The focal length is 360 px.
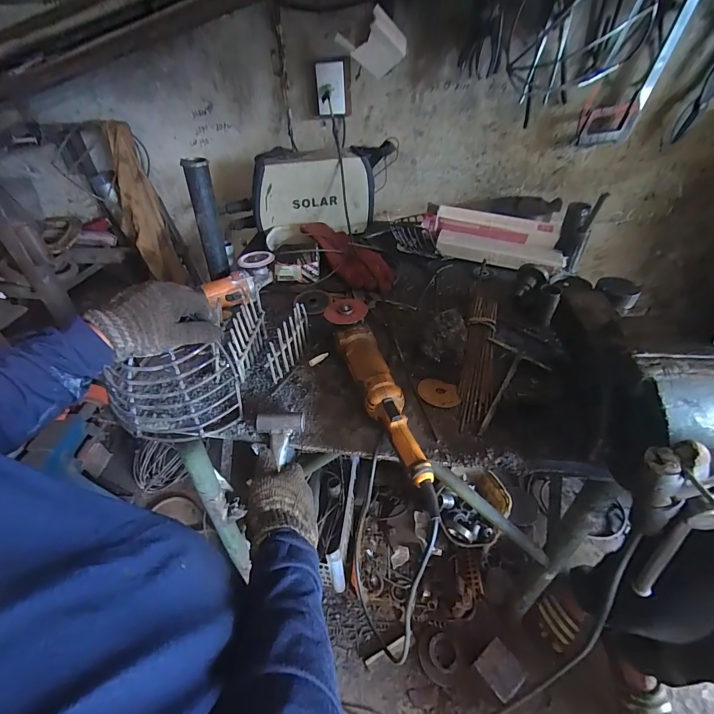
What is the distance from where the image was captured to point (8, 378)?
1.209 ft

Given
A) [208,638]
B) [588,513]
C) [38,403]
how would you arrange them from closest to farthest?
[208,638]
[38,403]
[588,513]

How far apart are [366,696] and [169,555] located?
3.394ft

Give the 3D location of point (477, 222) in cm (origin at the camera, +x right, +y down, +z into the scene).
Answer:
(31.1, -34.7, 93.6)

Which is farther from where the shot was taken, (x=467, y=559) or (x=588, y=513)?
(x=467, y=559)

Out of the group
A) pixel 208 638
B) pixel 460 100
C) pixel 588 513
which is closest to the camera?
pixel 208 638

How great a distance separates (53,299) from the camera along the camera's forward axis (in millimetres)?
1084

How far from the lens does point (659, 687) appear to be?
3.133 ft

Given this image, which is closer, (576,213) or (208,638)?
(208,638)

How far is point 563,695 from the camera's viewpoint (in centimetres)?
98.8

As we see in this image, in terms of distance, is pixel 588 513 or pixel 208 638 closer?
pixel 208 638

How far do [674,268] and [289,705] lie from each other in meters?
1.532

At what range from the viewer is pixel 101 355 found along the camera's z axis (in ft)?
1.420

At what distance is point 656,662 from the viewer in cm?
94.5

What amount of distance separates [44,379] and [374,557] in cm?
108.5

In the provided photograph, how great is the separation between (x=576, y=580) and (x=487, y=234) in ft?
3.279

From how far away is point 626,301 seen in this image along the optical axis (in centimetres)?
69.4

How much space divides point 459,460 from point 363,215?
33.29 inches

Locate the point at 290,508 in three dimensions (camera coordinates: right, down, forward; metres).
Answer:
(-0.082, 0.187, 0.450)

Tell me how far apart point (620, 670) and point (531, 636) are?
21.2 centimetres

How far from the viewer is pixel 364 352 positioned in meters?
0.637

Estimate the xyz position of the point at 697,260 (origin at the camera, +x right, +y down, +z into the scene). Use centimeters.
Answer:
(108.0, -30.9, 117.8)

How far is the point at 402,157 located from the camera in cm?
109.8
